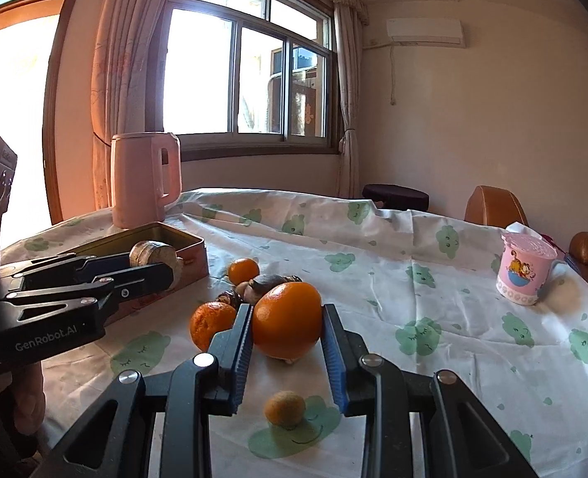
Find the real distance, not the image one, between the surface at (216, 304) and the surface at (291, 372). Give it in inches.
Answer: 3.3 in
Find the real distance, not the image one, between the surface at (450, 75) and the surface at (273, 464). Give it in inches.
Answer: 107.5 in
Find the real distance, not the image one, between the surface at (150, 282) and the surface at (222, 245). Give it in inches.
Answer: 10.7 in
